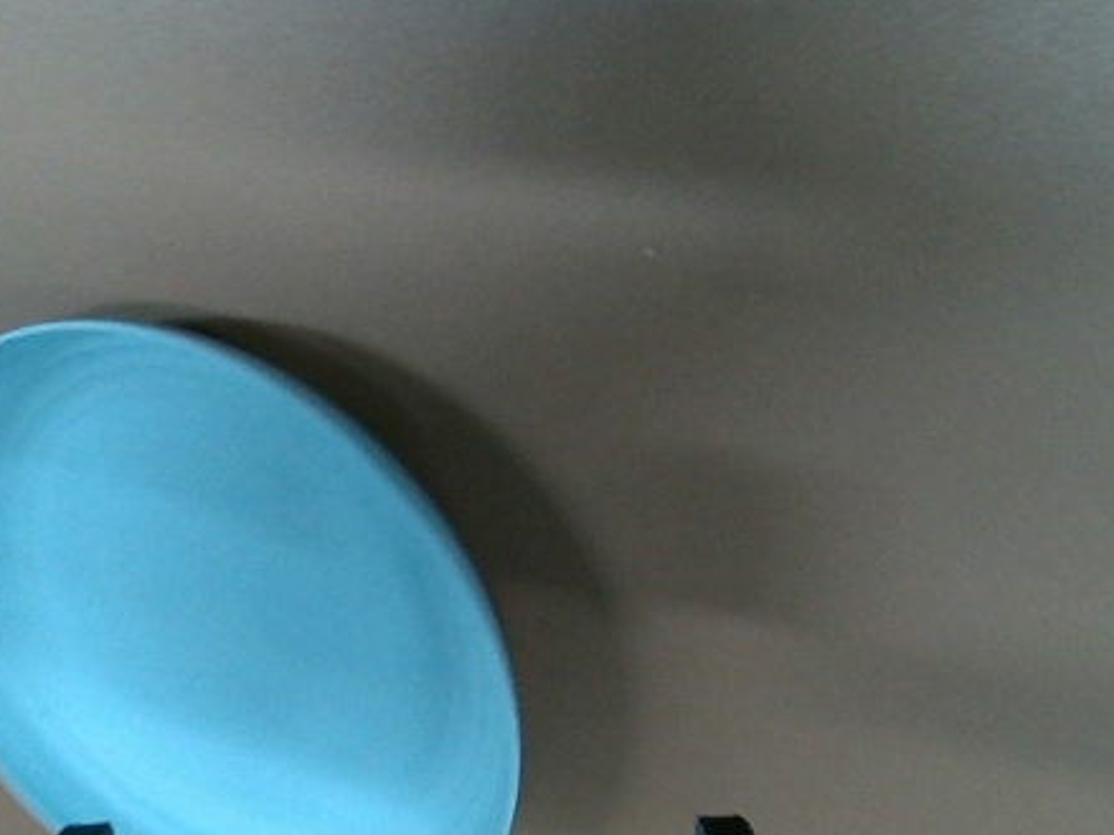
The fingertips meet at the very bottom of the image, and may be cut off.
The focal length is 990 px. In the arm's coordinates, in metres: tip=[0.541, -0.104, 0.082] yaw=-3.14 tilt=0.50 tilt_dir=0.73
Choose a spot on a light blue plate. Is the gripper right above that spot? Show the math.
Light blue plate: pixel (201, 623)
Going straight down, the gripper lands at: (574, 560)
Error right in the image ≈ -0.111 m
Error up in the image ≈ -0.040 m
Image right, in the arm's axes = (cos(yaw), sin(yaw)) = (cos(-3.14), sin(-3.14)) = (-1.000, -0.002)
Image up, in the arm's axes = (-sin(yaw), cos(yaw)) = (0.002, -1.000)
Move = error right * image right + error up * image up = -0.111 * (-1.000, -0.002) + (-0.040) * (0.002, -1.000) = (0.111, 0.040) m
New position = tip + move = (0.541, -0.104) + (0.111, 0.040) = (0.652, -0.064) m
Distance to move = sqrt(0.111^2 + 0.040^2) = 0.118 m
Lined up (within 0.02 m)? 0.118 >= 0.02, so no
